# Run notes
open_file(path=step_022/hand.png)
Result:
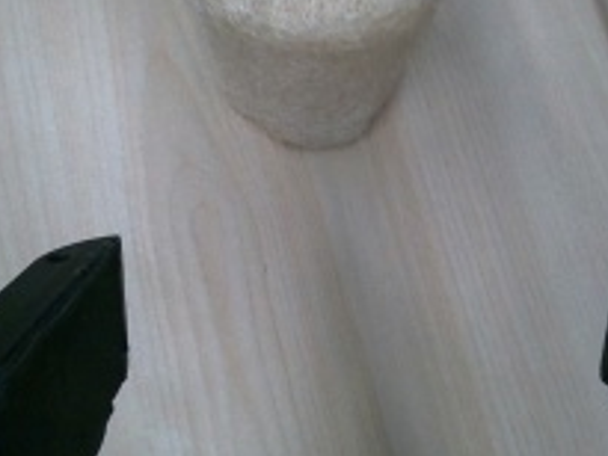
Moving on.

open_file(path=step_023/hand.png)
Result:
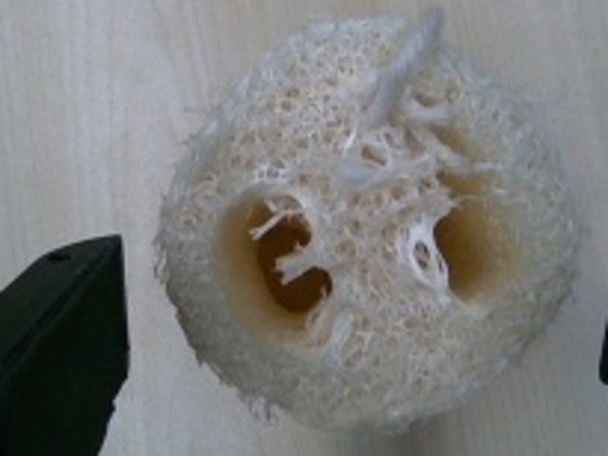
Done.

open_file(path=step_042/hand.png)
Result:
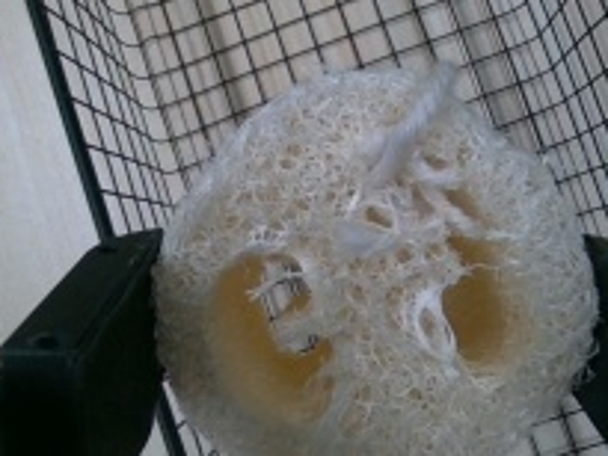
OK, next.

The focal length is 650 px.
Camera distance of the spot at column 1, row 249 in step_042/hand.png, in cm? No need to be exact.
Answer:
The spot at column 1, row 249 in step_042/hand.png sits 25 cm from the camera.
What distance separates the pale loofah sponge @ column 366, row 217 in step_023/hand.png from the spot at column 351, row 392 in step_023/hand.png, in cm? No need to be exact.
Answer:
The distance of the pale loofah sponge @ column 366, row 217 in step_023/hand.png from the spot at column 351, row 392 in step_023/hand.png is about 3 cm.
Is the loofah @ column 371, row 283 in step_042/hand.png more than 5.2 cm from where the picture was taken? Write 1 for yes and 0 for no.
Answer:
1
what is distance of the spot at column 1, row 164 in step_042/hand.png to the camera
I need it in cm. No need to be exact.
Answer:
The spot at column 1, row 164 in step_042/hand.png has a depth from the camera of 25 cm.
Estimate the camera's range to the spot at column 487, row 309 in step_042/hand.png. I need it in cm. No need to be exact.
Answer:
The spot at column 487, row 309 in step_042/hand.png has a depth from the camera of 8 cm.
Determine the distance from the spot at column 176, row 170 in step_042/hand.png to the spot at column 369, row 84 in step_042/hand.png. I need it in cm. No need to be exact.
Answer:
Measured in 3D, the distance from the spot at column 176, row 170 in step_042/hand.png to the spot at column 369, row 84 in step_042/hand.png is 17 cm.
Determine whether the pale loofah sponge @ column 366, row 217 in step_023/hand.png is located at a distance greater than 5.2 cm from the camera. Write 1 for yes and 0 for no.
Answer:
1
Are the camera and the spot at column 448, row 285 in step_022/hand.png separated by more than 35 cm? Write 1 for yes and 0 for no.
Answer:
0
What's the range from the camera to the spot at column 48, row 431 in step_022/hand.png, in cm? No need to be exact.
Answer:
The spot at column 48, row 431 in step_022/hand.png appears at a camera distance of 7 cm.
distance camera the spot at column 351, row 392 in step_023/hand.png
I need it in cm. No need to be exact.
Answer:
Along the camera's viewing axis, the spot at column 351, row 392 in step_023/hand.png is 10 cm out.
